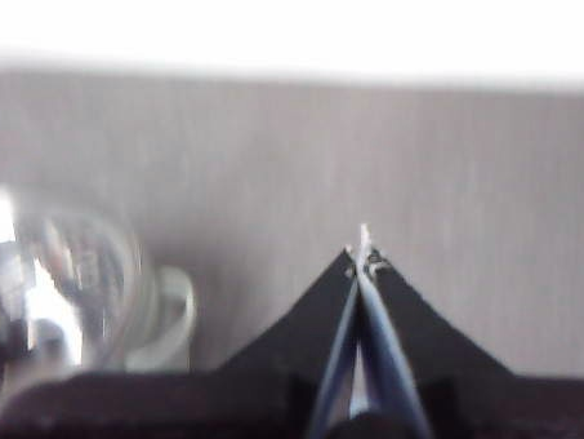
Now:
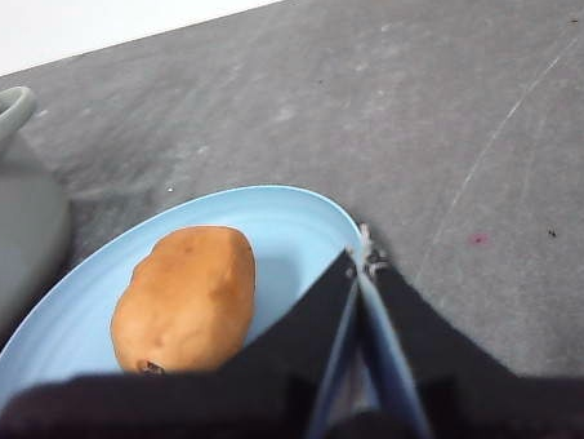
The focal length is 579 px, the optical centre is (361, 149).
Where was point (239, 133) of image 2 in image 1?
hidden
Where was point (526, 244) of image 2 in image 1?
out of view
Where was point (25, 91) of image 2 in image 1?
[191, 294]
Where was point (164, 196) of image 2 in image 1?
hidden
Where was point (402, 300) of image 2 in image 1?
on the gripper
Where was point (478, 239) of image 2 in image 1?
out of view
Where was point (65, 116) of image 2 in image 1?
[164, 173]
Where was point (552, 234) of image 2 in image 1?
out of view
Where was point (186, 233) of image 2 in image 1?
out of view
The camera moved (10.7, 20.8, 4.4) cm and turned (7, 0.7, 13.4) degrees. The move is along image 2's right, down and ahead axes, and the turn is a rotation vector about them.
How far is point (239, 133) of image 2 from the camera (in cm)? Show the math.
Same point in image 1: hidden, so can't triangulate
Depth ≈ 49.6 cm
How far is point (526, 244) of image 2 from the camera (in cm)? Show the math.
Same point in image 1: out of view, so can't triangulate
Depth ≈ 29.6 cm
